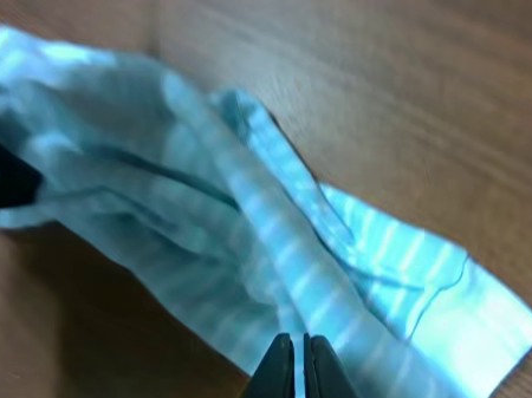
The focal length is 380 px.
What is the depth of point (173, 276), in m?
0.165
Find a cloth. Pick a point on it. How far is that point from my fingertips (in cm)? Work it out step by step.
Where the fingertips would meet: at (306, 351), depth ≈ 9.5 cm
Cloth: at (265, 254), depth ≈ 15.1 cm
Forward = object depth − fingertip depth = 15.1 − 9.5 = 5.6 cm
Right of the fingertips ≈ -1.6 cm
Down from the fingertips ≈ -1.8 cm
Total distance = √(forward² + right² + down²) = √(5.6² + (-1.6)² + (-1.8)²) = 6.1 cm
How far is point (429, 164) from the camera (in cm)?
14.6
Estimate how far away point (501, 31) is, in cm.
14.6
